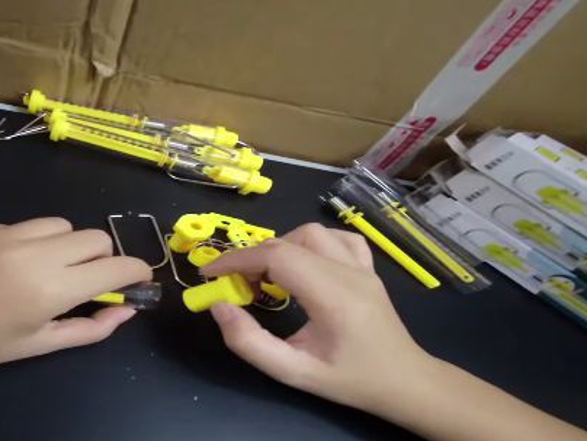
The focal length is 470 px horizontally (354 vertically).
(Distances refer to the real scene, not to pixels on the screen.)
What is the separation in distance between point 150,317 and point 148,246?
0.231 ft

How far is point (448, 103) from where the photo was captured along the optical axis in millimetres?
432

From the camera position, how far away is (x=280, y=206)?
0.385m

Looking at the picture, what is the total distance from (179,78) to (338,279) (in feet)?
0.797

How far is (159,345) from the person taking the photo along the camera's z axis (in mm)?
234

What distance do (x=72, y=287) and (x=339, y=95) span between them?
0.296 m

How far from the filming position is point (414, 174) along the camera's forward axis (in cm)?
49.2

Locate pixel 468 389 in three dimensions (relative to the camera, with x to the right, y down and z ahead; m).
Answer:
(0.079, 0.108, 0.258)

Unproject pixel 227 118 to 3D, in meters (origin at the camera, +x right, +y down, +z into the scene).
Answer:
(-0.055, -0.107, 0.395)

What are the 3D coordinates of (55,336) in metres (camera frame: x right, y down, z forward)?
(-0.107, 0.071, 0.194)

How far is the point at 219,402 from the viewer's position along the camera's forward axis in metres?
0.247

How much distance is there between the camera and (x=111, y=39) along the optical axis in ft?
1.025

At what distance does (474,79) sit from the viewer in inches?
16.37

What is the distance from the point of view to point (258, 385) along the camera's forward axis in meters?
0.249

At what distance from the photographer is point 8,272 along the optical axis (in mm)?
164
